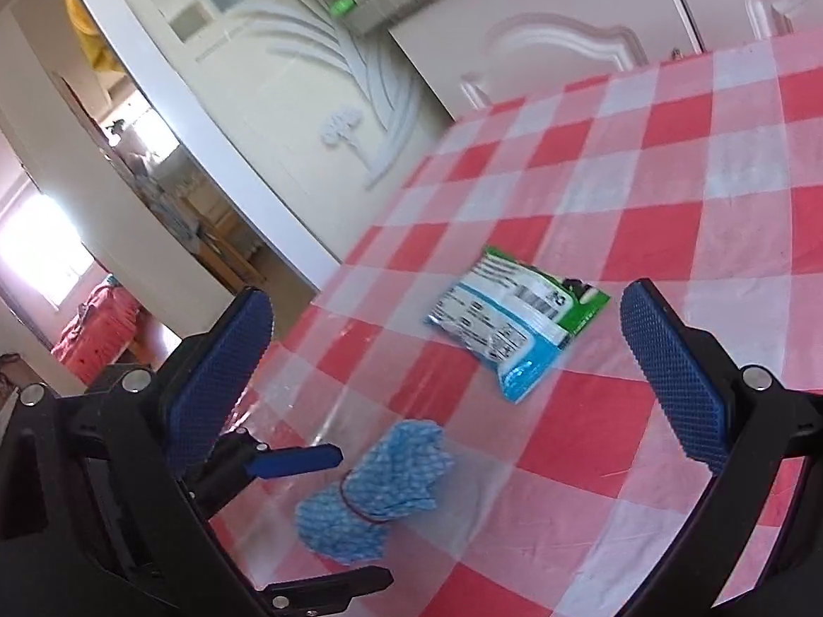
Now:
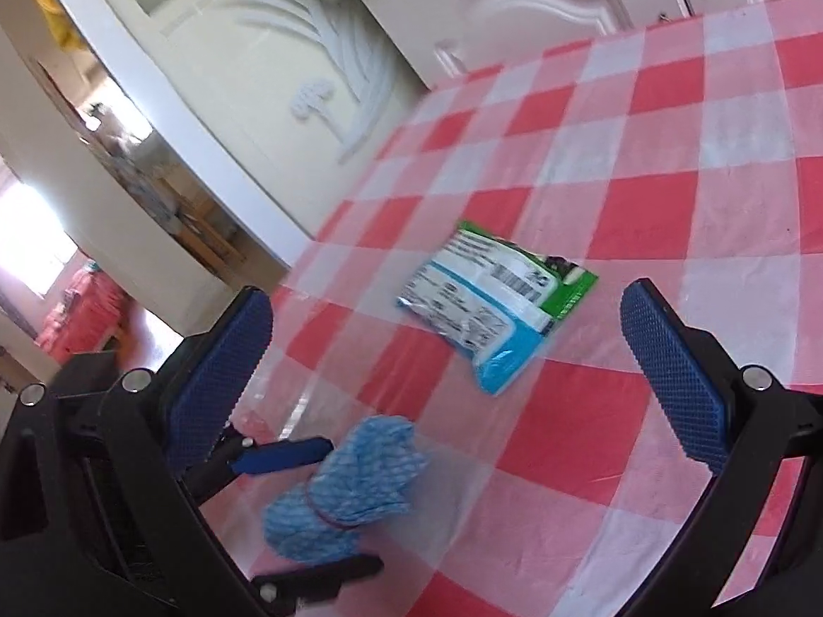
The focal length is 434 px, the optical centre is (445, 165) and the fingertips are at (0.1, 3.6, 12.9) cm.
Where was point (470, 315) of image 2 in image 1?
[495, 330]
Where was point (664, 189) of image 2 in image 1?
[671, 217]
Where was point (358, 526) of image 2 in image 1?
[387, 521]
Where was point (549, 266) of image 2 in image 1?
[566, 287]
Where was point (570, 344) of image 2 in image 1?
[585, 356]
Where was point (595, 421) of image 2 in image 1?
[605, 424]
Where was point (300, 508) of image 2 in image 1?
[334, 504]
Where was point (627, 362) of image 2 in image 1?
[634, 370]
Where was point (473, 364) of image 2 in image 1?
[497, 374]
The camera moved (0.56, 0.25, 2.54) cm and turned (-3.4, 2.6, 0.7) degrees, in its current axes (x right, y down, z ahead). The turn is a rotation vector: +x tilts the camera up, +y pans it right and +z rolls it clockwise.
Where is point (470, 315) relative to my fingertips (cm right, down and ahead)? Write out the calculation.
In image 1: (495, 330)
Lens distortion: too large to triangulate
Depth by eye ≈ 20.8 cm
Right of the camera ≈ 1.3 cm
Down from the camera ≈ 7.5 cm
Offset = (right, down, depth) - fingertips = (1.3, 7.5, 20.8) - (0.1, 3.6, 12.9) = (1.2, 3.9, 7.9) cm
Would closing now pinch that exact spot? no
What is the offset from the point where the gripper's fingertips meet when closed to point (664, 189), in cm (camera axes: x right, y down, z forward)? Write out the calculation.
In image 1: (671, 217)
Lens distortion: too large to triangulate
Depth by eye ≈ 21.2 cm
Right of the camera ≈ 11.7 cm
Down from the camera ≈ 1.3 cm
Offset = (right, down, depth) - fingertips = (11.7, 1.3, 21.2) - (0.1, 3.6, 12.9) = (11.6, -2.3, 8.3) cm
Would closing now pinch that exact spot? no
